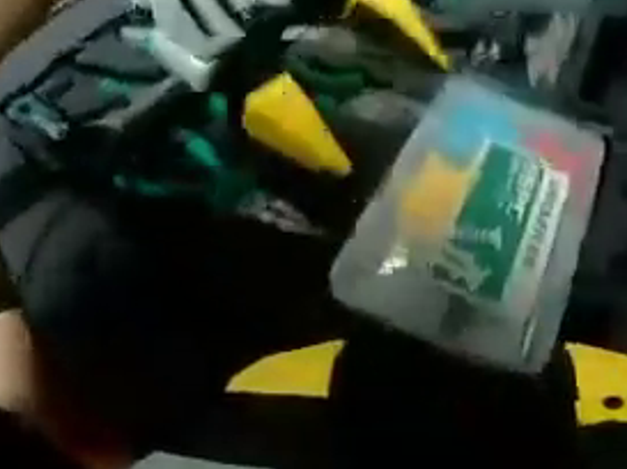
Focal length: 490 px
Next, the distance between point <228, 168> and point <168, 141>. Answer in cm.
6.0 cm
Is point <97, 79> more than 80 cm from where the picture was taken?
no
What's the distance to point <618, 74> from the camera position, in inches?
7.9 in
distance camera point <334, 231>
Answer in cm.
19.9 cm
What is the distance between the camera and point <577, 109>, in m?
0.192 m
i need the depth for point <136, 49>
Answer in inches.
16.2 in
